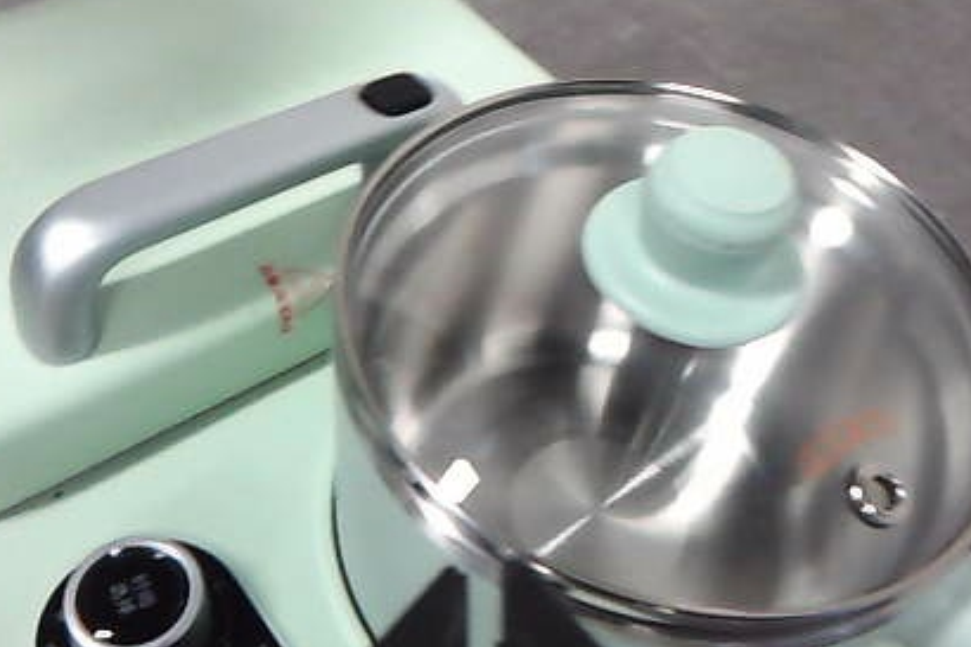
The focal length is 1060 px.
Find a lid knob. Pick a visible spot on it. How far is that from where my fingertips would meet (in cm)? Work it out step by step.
Where the fingertips would meet: at (489, 601), depth ≈ 12.3 cm
Lid knob: at (690, 252), depth ≈ 21.4 cm
Forward = object depth - fingertip depth = 21.4 - 12.3 = 9.1 cm
Right of the fingertips ≈ 4.1 cm
Down from the fingertips ≈ -4.8 cm
Distance = √(forward² + right² + down²) = √(9.1² + 4.1² + (-4.8)²) = 11.1 cm
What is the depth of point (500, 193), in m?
0.285
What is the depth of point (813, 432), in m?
0.254
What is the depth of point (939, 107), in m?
0.550
